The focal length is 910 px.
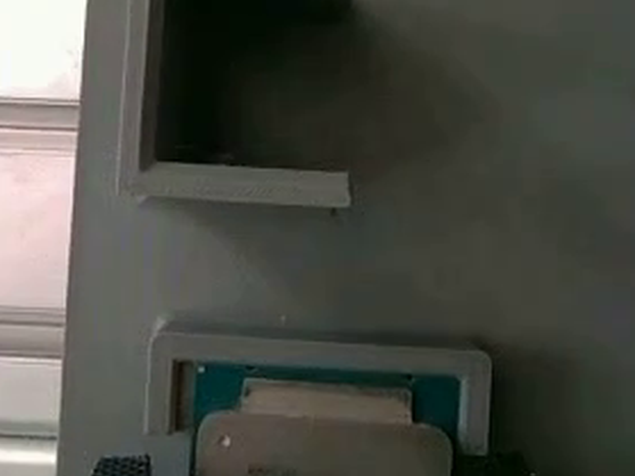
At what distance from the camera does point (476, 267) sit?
0.17 m

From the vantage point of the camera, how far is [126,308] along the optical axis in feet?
0.54

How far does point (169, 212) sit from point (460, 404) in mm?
61

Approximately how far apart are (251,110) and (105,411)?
0.200 ft

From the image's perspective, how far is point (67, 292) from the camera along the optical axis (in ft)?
0.54

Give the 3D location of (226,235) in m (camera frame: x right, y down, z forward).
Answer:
(-0.017, -0.001, 0.166)

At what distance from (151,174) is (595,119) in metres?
0.09

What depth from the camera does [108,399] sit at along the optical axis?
0.17m

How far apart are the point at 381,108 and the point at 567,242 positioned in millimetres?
42

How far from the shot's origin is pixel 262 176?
0.13 m

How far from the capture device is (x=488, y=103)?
167 mm

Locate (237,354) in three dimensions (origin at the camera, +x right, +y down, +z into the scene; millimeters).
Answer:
(-14, 19, 156)

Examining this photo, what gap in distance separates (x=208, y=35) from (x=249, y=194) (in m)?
0.05

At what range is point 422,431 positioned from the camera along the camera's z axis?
15.5 cm

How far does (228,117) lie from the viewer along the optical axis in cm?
16.5

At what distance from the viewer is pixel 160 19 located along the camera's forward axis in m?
0.13

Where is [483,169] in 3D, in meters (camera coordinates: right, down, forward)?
(0.030, -0.013, 0.168)
